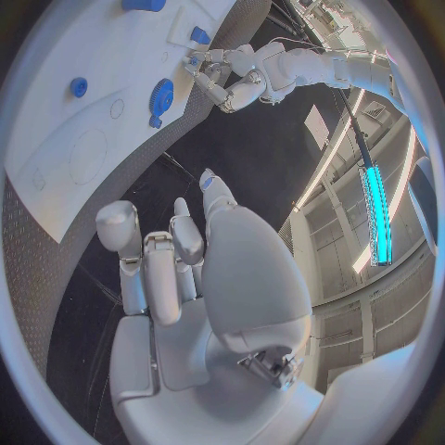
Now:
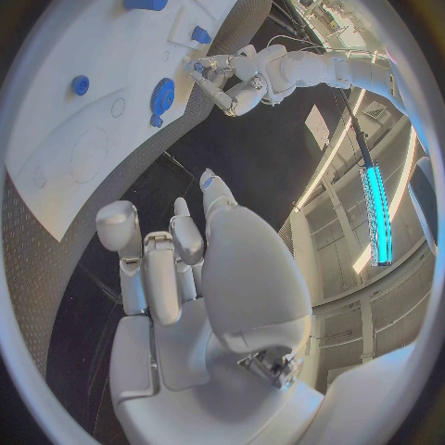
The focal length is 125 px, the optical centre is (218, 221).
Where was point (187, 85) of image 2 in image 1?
[186, 86]
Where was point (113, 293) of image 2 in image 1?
[113, 294]
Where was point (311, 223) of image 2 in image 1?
[310, 223]
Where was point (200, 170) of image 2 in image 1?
[200, 170]
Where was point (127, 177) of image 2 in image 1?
[126, 178]
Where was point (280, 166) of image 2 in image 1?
[279, 166]
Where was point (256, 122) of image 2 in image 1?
[255, 123]
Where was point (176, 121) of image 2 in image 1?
[175, 122]
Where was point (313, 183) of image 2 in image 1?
[313, 182]
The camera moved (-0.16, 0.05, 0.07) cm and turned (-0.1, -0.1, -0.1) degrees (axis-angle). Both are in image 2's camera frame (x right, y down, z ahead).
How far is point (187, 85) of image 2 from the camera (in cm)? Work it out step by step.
Same point in image 1: (186, 86)
Lens distortion: too large to triangulate
Estimated depth ~ 23.8 cm
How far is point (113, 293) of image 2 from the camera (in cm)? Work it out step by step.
Same point in image 1: (113, 294)
Lens distortion: too large to triangulate
Estimated depth ~ 48.7 cm
